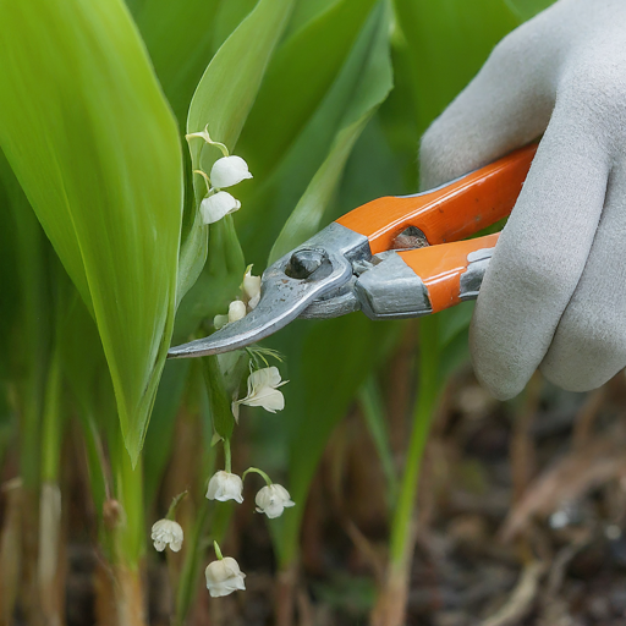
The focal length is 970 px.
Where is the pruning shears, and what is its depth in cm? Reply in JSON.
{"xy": [384, 258], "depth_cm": 32.0}
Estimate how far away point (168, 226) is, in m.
0.271
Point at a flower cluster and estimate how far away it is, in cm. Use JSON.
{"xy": [220, 181], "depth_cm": 29.5}
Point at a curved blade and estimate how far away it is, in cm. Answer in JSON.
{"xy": [273, 306], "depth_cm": 30.0}
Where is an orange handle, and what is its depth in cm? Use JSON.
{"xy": [445, 206], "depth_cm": 34.0}
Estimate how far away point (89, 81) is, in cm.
25.4
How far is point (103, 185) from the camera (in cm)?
27.0
